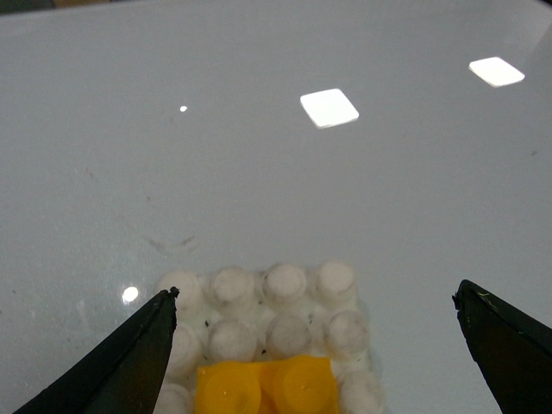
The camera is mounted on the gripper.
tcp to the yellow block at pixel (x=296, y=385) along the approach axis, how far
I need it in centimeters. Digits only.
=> 0.6
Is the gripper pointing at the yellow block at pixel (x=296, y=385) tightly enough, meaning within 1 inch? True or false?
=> false
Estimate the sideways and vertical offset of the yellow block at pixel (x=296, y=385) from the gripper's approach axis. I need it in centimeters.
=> 0.1 left, then 5.9 down
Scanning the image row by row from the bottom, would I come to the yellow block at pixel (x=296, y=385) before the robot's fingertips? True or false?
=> true
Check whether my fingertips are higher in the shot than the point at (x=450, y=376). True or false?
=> true
